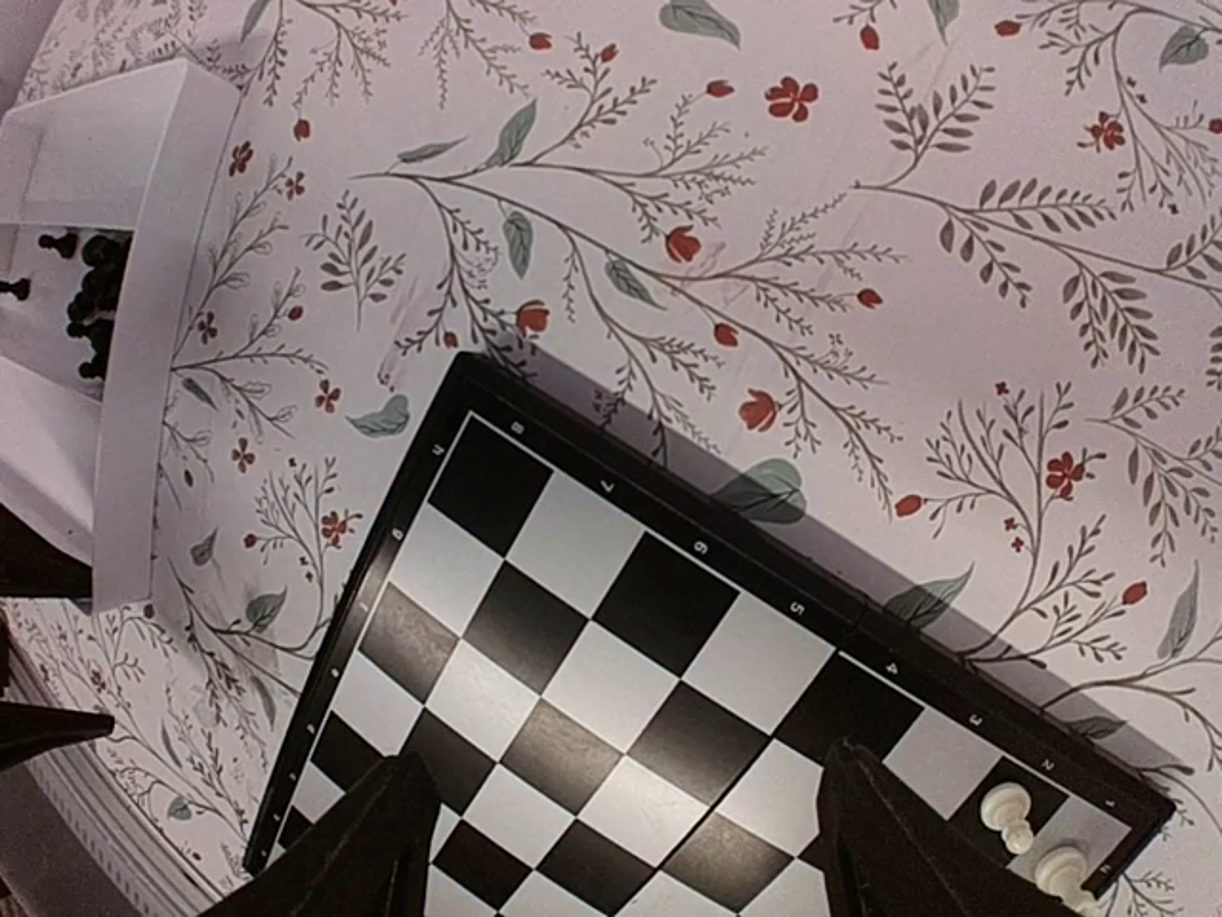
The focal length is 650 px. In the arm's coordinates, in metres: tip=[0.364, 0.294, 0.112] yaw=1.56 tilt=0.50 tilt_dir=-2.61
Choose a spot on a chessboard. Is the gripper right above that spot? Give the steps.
Chessboard: at (621, 679)
Where the gripper would land: (705, 634)
Error right in the picture ≈ -0.025 m
Error up in the picture ≈ -0.015 m
Picture right, in the arm's axes = (cos(yaw), sin(yaw)) = (cos(1.56), sin(1.56)) = (0.011, 1.000)
Picture up, in the arm's axes = (-sin(yaw), cos(yaw)) = (-1.000, 0.011)
Move = error right × picture right + error up × picture up = -0.025 × (0.011, 1.000) + (-0.015) × (-1.000, 0.011) = (0.015, -0.025) m
Goal = tip + move = (0.364, 0.294) + (0.015, -0.025) = (0.379, 0.269) m
Distance to move = √(0.015² + (-0.025)²) = 0.029 m
Lined up (within 0.02 m)? 0.029 ≥ 0.02, so no
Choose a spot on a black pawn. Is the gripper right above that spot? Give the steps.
Black pawn: at (65, 243)
Where the gripper would land: (705, 634)
Error right in the picture ≈ -0.368 m
Error up in the picture ≈ 0.186 m
Picture right, in the arm's axes = (cos(yaw), sin(yaw)) = (cos(1.56), sin(1.56)) = (0.011, 1.000)
Picture up, in the arm's axes = (-sin(yaw), cos(yaw)) = (-1.000, 0.011)
Move = error right × picture right + error up × picture up = -0.368 × (0.011, 1.000) + 0.186 × (-1.000, 0.011) = (-0.190, -0.366) m
Goal = tip + move = (0.364, 0.294) + (-0.190, -0.366) = (0.174, -0.072) m
Distance to move = √((-0.190)² + (-0.366)²) = 0.412 m
Lined up (within 0.02 m)? 0.412 ≥ 0.02, so no
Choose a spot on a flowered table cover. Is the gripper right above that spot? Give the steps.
Flowered table cover: at (881, 249)
Where the gripper would land: (705, 634)
Error right in the picture ≈ 0.054 m
Error up in the picture ≈ 0.110 m
Picture right, in the arm's axes = (cos(yaw), sin(yaw)) = (cos(1.56), sin(1.56)) = (0.011, 1.000)
Picture up, in the arm's axes = (-sin(yaw), cos(yaw)) = (-1.000, 0.011)
Move = error right × picture right + error up × picture up = 0.054 × (0.011, 1.000) + 0.110 × (-1.000, 0.011) = (-0.109, 0.055) m
Goal = tip + move = (0.364, 0.294) + (-0.109, 0.055) = (0.255, 0.349) m
Distance to move = √((-0.109)² + 0.055²) = 0.122 m
Lined up (within 0.02 m)? 0.122 ≥ 0.02, so no
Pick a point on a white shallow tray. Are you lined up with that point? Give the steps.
White shallow tray: at (111, 153)
Where the gripper would land: (705, 634)
Error right in the picture ≈ -0.319 m
Error up in the picture ≈ 0.230 m
Picture right, in the arm's axes = (cos(yaw), sin(yaw)) = (cos(1.56), sin(1.56)) = (0.011, 1.000)
Picture up, in the arm's axes = (-sin(yaw), cos(yaw)) = (-1.000, 0.011)
Move = error right × picture right + error up × picture up = -0.319 × (0.011, 1.000) + 0.230 × (-1.000, 0.011) = (-0.234, -0.316) m
Goal = tip + move = (0.364, 0.294) + (-0.234, -0.316) = (0.130, -0.022) m
Distance to move = √((-0.234)² + (-0.316)²) = 0.393 m
Lined up (within 0.02 m)? 0.393 ≥ 0.02, so no
